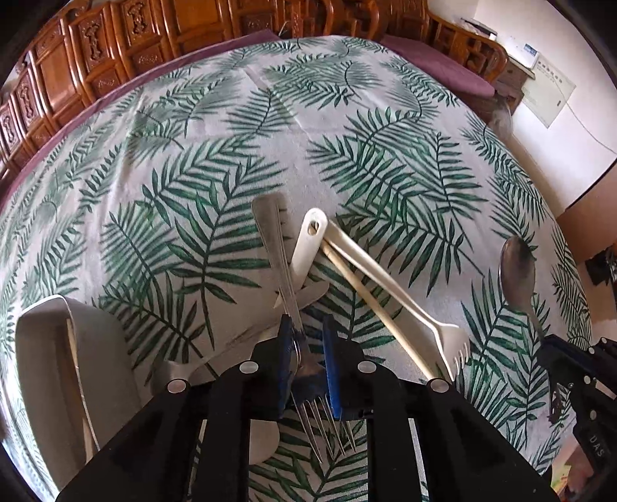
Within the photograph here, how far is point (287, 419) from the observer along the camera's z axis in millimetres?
119

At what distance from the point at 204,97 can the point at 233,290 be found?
0.266m

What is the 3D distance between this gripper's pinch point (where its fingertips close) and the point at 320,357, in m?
0.023

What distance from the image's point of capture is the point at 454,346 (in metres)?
0.117

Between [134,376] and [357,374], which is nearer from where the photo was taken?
[357,374]

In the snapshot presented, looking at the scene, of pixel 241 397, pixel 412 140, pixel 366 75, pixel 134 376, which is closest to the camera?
pixel 241 397

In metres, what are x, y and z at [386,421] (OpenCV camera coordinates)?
(0.022, 0.044, 0.053)

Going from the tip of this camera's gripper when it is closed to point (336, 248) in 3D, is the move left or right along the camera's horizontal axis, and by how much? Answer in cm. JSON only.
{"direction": "right", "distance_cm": 1.9}

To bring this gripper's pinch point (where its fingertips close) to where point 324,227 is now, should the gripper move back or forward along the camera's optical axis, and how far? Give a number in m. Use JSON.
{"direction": "forward", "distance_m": 0.029}

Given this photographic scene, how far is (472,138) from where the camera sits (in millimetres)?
223

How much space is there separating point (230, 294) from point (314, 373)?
71 millimetres

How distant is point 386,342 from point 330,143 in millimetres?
172

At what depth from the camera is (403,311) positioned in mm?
144

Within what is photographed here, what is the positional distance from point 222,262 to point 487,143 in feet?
1.143

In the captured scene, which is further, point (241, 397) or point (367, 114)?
point (367, 114)

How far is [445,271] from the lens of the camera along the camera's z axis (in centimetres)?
15.5

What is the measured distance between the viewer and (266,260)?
155 millimetres

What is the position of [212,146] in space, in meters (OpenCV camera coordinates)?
(-0.092, -0.111, 0.194)

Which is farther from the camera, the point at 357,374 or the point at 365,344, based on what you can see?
the point at 365,344

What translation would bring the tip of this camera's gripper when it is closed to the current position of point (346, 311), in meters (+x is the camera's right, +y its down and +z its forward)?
(0.024, -0.005, 0.014)

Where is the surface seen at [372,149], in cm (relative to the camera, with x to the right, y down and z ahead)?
(5.9, -10.4, 19.6)

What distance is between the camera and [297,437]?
0.115 metres

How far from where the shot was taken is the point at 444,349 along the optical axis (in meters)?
0.117

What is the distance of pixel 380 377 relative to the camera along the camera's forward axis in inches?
2.87

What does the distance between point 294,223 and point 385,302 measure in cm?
8.3

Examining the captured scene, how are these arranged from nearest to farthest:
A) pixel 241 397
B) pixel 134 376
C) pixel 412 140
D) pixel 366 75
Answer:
pixel 241 397 < pixel 134 376 < pixel 412 140 < pixel 366 75

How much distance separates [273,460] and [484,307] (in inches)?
7.26
